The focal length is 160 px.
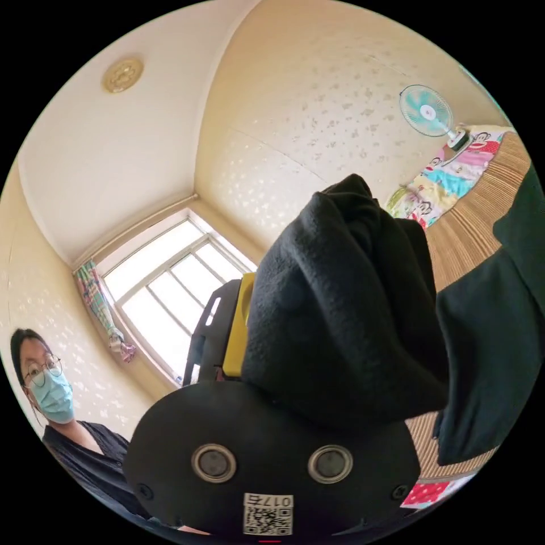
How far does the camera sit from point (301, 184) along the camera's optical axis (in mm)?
1745

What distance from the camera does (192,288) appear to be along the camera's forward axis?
230.0cm

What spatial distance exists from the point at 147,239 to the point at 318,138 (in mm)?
3013

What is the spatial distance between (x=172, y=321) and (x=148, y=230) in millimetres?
1594

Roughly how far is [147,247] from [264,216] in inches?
84.17

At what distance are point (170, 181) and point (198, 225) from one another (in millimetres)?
1019

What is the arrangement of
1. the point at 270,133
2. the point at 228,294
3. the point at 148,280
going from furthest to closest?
the point at 148,280 > the point at 270,133 > the point at 228,294

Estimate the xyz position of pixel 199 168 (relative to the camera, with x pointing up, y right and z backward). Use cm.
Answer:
(199.2, -132.9, -236.4)

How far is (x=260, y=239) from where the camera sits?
270.3 cm

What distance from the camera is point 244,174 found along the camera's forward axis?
202.9 centimetres

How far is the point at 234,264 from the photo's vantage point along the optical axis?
2759 millimetres

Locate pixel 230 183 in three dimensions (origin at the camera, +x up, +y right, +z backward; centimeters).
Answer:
(150.4, -65.3, -225.0)

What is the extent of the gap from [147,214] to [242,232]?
5.850 ft

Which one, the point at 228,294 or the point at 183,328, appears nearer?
the point at 228,294

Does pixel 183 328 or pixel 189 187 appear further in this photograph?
pixel 189 187

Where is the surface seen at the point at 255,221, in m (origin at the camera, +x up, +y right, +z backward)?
(0.910, -0.265, -2.498)

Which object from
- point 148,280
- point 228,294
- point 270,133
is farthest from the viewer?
point 148,280

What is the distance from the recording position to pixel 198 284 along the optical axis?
7.781ft

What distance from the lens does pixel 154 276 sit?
83.37 inches

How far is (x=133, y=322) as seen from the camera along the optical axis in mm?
1665

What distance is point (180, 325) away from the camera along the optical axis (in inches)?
76.60

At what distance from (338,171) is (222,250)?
7.319ft

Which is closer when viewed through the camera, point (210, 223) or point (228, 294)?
point (228, 294)
